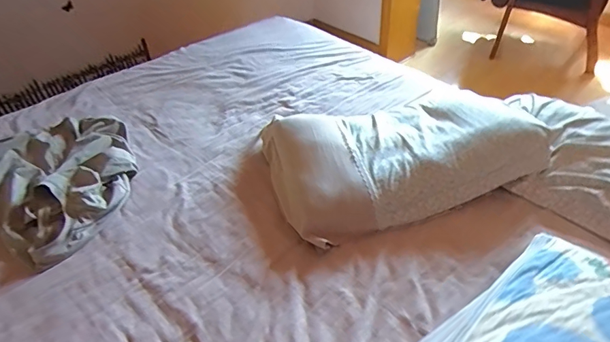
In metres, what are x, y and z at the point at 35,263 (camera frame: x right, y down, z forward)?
(-0.582, 0.202, 1.003)

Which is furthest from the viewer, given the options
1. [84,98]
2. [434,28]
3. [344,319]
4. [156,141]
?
[434,28]

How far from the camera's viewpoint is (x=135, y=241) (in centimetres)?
106.6

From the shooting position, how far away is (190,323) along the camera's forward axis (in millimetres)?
892

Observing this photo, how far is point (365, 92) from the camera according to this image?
151.5 centimetres

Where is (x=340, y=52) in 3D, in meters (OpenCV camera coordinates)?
(0.143, -0.474, 1.763)

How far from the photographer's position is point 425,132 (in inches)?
46.12

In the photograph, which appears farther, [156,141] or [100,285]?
[156,141]

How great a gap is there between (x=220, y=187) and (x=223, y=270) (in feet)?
0.868

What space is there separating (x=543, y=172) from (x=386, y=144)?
1.346 feet

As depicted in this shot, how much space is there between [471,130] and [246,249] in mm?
651

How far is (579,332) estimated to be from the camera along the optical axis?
2.214ft

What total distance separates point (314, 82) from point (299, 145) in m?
0.465

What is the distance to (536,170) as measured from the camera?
1086 mm

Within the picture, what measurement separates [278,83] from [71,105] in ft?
2.227

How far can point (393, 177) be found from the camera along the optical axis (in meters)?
1.063

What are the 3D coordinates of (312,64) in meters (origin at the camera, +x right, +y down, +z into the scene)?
(0.030, -0.398, 1.655)

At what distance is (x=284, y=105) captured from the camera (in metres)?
1.460

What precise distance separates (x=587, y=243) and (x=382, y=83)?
0.829 m

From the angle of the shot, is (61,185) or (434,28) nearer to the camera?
(61,185)

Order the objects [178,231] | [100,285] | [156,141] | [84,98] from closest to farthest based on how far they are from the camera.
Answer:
[100,285] → [178,231] → [156,141] → [84,98]

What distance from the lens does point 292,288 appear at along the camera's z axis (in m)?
0.939

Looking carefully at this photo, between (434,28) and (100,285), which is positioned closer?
(100,285)
